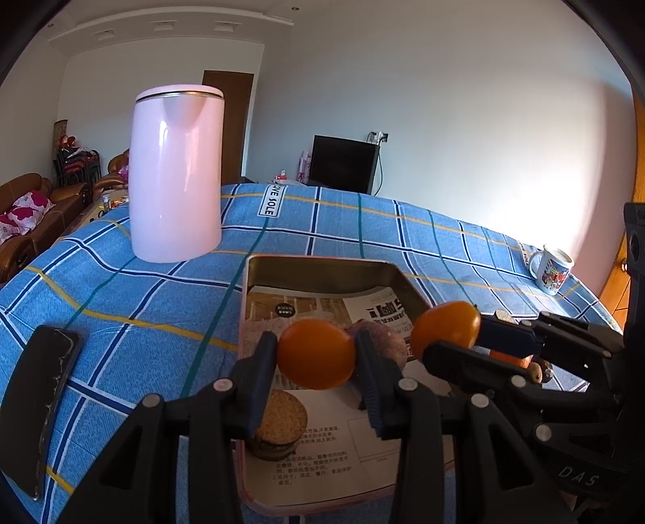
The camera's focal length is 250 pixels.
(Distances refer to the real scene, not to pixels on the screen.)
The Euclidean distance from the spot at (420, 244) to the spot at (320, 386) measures 37 cm.
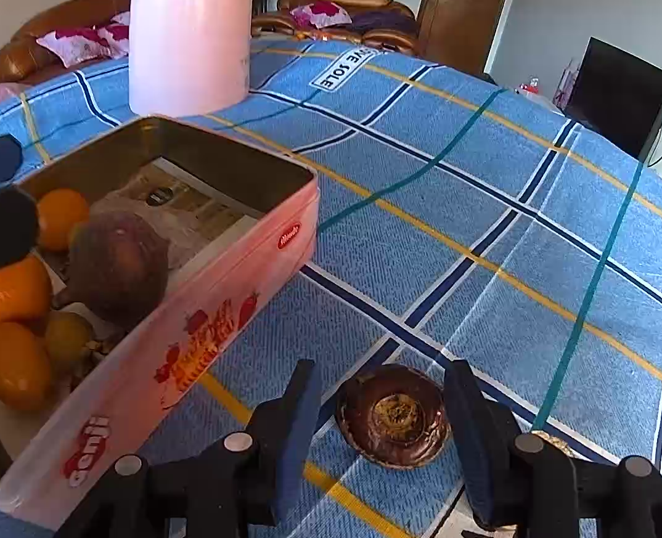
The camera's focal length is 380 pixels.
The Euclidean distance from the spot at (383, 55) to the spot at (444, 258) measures 27 cm.
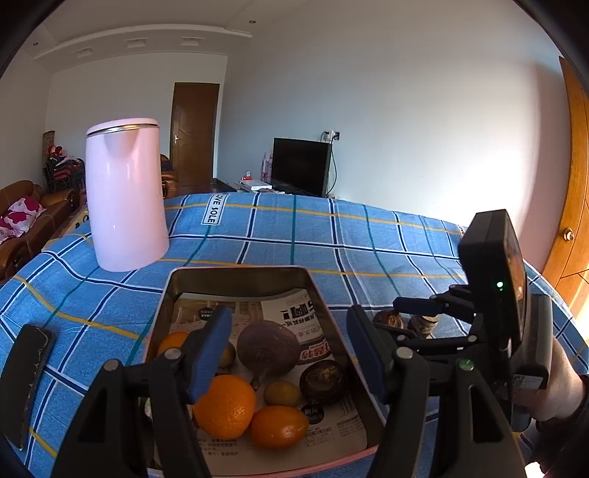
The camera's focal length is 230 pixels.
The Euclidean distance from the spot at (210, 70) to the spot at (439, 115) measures 410 cm.
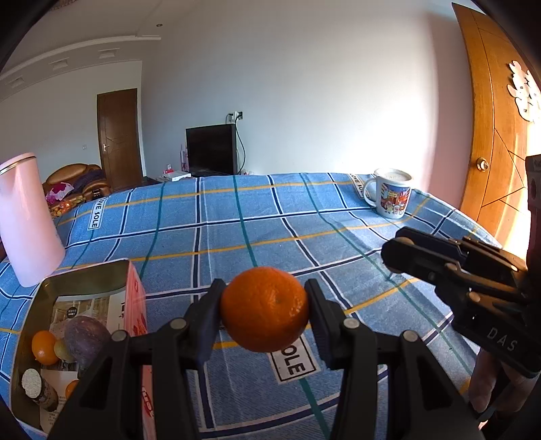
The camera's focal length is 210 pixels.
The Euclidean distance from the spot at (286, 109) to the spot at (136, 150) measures 363 cm.
